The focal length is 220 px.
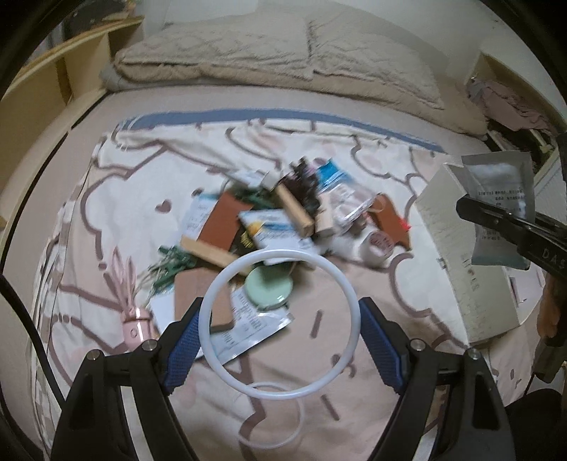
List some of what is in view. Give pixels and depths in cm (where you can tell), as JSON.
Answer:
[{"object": "smaller white ring", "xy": [299, 426]}, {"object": "large white ring", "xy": [346, 291]}, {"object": "pink eyelash curler", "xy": [133, 319], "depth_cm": 21.2}, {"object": "sachet", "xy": [500, 178]}, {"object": "green round compact", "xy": [268, 287], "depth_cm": 25.0}]

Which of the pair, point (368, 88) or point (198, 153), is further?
point (368, 88)

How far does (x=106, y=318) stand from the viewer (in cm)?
20.4

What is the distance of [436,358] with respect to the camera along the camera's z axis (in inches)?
2.41

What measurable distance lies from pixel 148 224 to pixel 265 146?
0.262 metres

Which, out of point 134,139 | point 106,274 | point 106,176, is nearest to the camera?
point 106,274

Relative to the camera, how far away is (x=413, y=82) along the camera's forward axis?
2.207 feet

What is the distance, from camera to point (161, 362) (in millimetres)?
67

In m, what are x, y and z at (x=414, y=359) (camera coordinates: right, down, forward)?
(0.053, 0.047, 0.066)

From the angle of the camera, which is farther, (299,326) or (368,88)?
(368,88)

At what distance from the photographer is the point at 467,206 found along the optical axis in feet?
0.465

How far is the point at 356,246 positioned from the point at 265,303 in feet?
0.554

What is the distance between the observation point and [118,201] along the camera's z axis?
0.924 feet

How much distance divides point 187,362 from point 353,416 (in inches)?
9.59

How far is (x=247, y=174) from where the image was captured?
32.9 cm

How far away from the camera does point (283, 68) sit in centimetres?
56.8

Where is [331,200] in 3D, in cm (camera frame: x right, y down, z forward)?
(7.4, -6.2, 32.5)

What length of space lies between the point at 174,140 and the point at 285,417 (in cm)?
48.8
